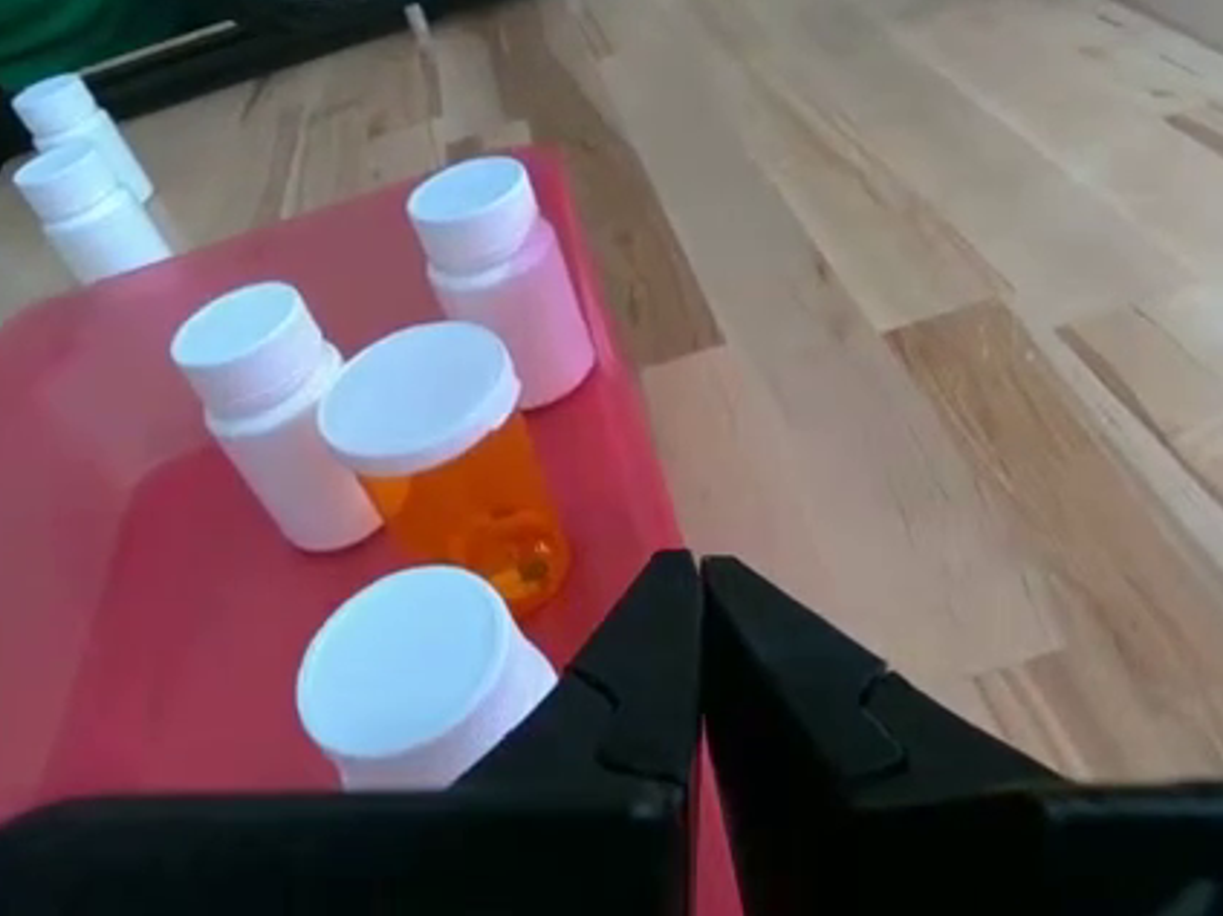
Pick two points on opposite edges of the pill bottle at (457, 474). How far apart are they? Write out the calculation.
True size ≈ 3.8 cm
Endpoints: (375, 502), (534, 449)
Size in pixels = sqrt((534 - 375)^2 + (502 - 449)^2) = 168 px
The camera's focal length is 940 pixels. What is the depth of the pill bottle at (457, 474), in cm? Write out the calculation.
Depth = focal length * true size / size in pixels = 940 * 3.8 / 168 = 21.3 cm
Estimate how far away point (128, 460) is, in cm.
32.4
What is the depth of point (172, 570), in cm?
28.9
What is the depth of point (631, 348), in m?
0.316
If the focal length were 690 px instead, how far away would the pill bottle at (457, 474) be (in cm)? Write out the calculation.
Depth = focal length * true size / size in pixels = 690 * 3.8 / 168 = 15.6 cm
